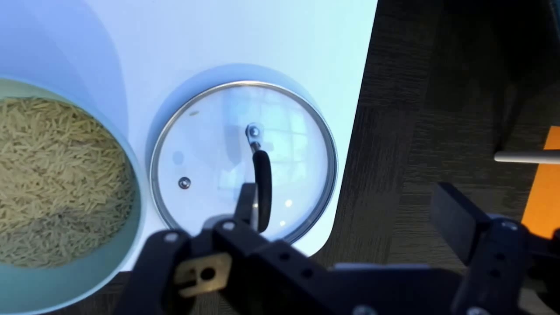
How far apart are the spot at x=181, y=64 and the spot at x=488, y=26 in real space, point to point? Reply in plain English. The Euclidean distance from the spot at x=181, y=64 to the spot at x=488, y=26 measures 113.3 cm.
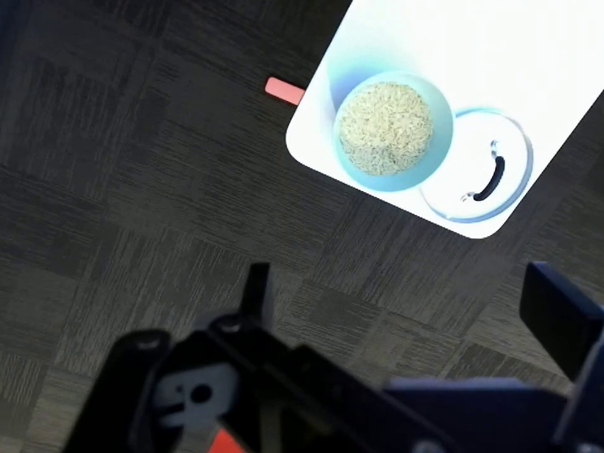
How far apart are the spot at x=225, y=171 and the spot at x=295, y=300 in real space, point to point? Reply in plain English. The Euclidean distance from the spot at x=225, y=171 to the spot at x=295, y=300 measures 46.8 cm.
